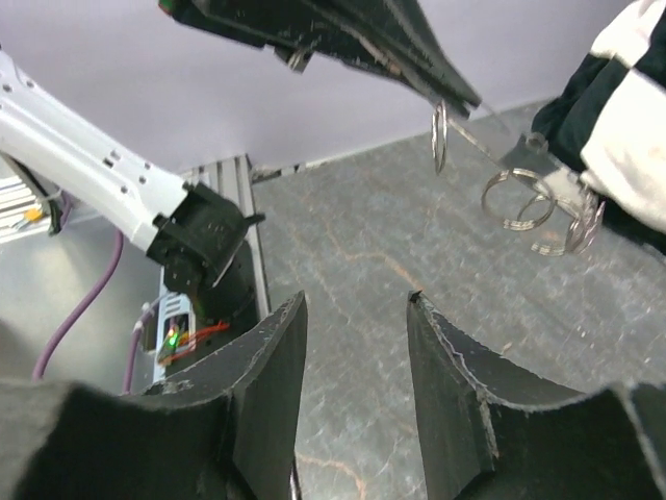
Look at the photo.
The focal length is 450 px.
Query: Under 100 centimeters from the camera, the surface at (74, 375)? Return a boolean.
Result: True
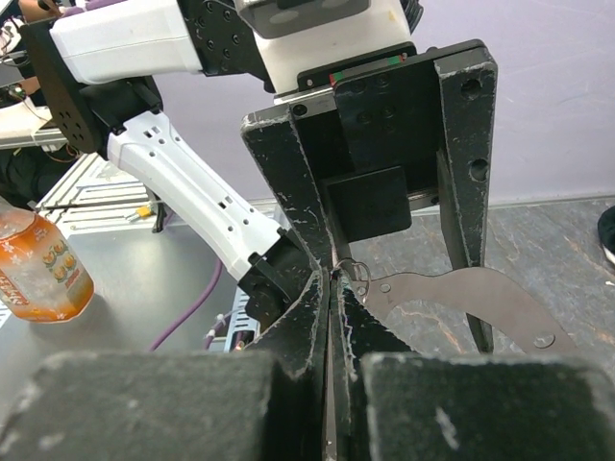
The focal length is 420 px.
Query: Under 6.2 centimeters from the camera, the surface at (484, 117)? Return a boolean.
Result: False
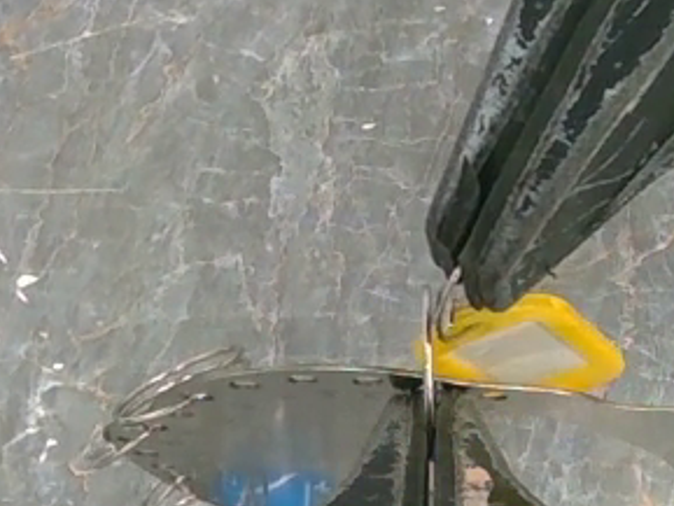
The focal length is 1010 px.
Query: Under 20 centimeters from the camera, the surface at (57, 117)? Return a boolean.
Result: False
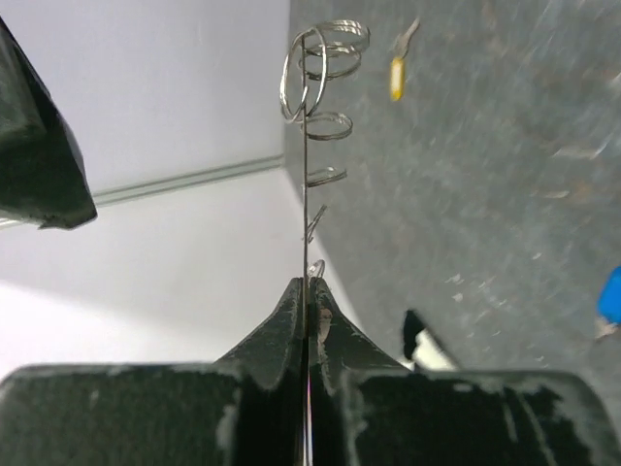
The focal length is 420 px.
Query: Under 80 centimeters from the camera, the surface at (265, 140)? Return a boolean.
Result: False
